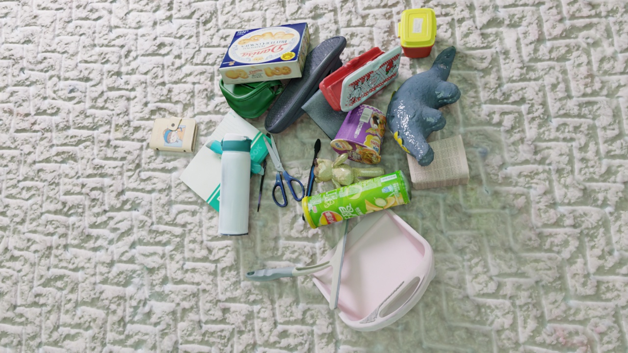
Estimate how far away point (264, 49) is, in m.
1.017
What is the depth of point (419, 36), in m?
0.957
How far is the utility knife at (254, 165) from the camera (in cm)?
104.1
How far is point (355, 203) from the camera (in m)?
0.897
